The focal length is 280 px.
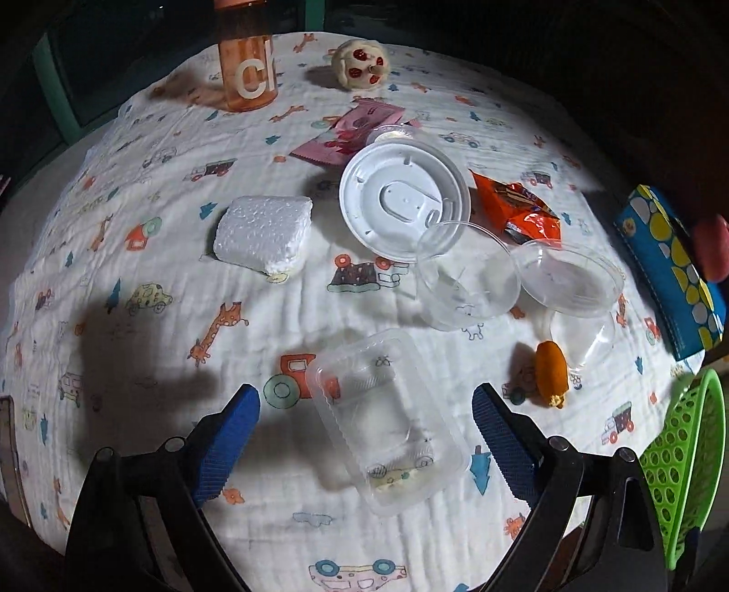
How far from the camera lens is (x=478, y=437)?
15.2 cm

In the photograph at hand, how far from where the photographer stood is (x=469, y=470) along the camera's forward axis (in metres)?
0.141

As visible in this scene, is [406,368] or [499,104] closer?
[406,368]

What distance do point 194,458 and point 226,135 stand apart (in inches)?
13.21

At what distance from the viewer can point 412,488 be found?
137 millimetres

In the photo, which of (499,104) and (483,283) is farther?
(499,104)

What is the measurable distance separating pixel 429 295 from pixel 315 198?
12.2cm

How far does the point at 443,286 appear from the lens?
7.65 inches

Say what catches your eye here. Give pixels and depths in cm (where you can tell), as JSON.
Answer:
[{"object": "clear rectangular plastic tray", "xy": [387, 424]}, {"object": "pink wrapper", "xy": [351, 137], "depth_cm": 24.3}, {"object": "orange-brown scrap", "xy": [551, 374], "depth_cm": 14.8}, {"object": "orange wrapper", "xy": [520, 205], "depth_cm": 20.3}, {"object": "round toy", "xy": [360, 62]}, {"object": "white round lid", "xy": [403, 201], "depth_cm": 19.5}]

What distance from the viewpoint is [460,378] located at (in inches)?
6.61

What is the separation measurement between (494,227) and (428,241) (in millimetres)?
79

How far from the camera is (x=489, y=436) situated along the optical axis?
0.310ft

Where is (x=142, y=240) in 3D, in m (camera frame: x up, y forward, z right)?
(0.063, 0.190, -0.200)

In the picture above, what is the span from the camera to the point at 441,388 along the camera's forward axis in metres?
0.164

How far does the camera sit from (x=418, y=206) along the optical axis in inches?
7.75

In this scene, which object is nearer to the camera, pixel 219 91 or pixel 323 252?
pixel 323 252

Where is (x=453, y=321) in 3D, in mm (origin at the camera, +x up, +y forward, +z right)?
(-8, 184, 60)

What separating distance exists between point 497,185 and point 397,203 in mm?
104
